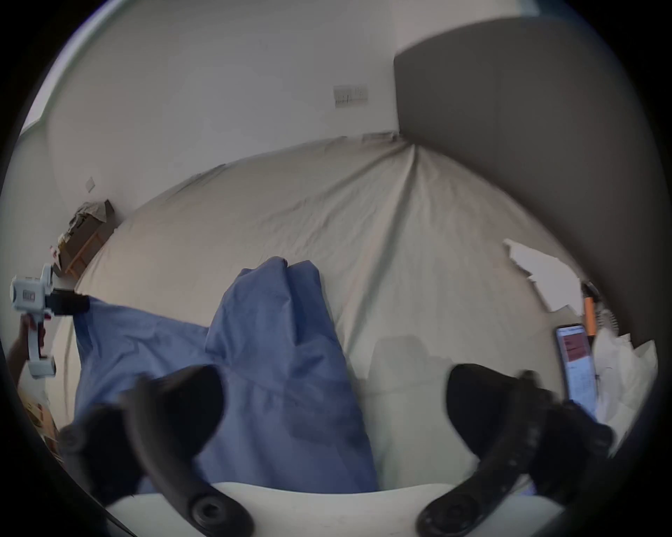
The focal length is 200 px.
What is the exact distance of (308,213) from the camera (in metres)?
0.358

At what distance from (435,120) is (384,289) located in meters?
0.711

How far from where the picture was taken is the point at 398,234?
0.944 feet

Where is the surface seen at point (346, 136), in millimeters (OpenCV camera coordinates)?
(55, -708, 914)

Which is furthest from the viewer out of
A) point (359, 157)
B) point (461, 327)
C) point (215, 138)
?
point (215, 138)

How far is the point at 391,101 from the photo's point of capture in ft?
2.593

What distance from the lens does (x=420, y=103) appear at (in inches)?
22.65

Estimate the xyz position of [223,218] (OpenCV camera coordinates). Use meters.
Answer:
(-0.252, -0.113, 0.392)

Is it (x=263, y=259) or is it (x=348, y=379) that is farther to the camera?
(x=263, y=259)

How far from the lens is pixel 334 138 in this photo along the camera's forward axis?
0.905 m

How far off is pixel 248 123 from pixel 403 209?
1032 mm

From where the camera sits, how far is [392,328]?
0.616 feet

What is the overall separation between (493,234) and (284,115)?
3.548 feet

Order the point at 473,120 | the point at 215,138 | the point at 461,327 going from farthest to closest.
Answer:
the point at 215,138
the point at 473,120
the point at 461,327

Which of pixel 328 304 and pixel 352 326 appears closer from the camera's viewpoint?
pixel 352 326

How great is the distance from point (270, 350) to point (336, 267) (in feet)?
0.419

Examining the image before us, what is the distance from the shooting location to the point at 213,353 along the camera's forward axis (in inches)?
7.54

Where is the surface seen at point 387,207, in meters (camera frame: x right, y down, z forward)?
(0.094, -0.114, 0.346)

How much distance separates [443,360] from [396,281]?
105 millimetres

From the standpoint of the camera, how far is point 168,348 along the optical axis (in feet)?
0.650

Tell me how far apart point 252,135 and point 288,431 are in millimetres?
1228

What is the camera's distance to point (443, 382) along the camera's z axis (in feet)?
0.467

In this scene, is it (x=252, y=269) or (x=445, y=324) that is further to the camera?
(x=252, y=269)
